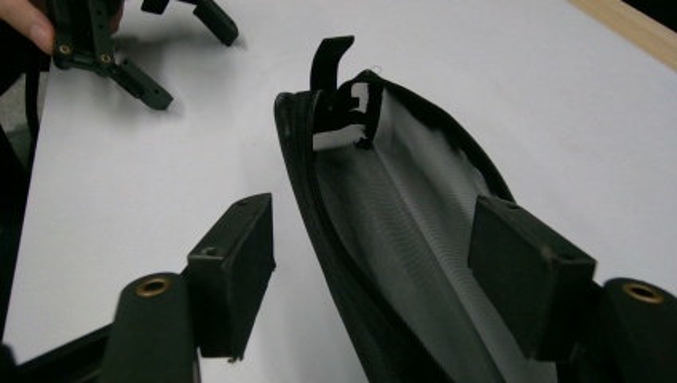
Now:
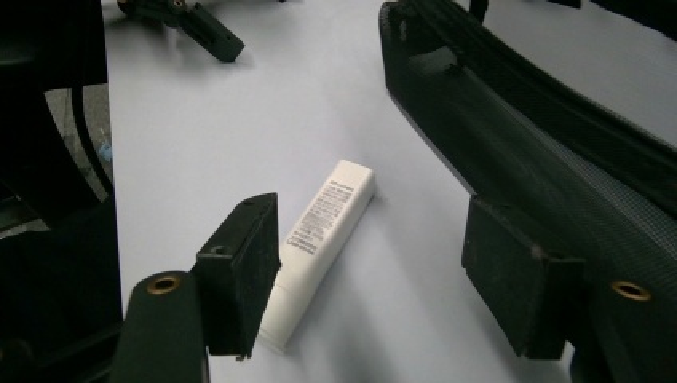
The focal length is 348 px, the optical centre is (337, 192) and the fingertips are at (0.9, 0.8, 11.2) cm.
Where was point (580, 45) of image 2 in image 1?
[444, 160]
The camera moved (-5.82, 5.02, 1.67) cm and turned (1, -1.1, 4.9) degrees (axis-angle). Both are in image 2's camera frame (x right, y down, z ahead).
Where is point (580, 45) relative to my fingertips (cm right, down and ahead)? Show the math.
In image 1: (444, 160)
Lens distortion: small
Without the rotation = (444, 160) rotated by (-1, 1.1, -4.9) degrees = (448, 157)
Parallax in x = 448 - 580 = -132 px
Pixels from centre = 448 - 337 = 111 px
Depth = (focal length · move right - pixels from centre · move ahead) / parallax = (348 · (-5.82) - 111 · 1.67) / (-132) = (-2025.36 - 185.37) / (-132) = -2210.73 / (-132) = 16.7 cm
Right of the camera ≈ 11.8 cm
Down from the camera ≈ -7.2 cm
Offset = (right, down, depth) - fingertips = (11.8, -7.2, 16.7) - (0.9, 0.8, 11.2) = (10.9, -8.0, 5.5) cm
Would closing now pinch that exact spot? no
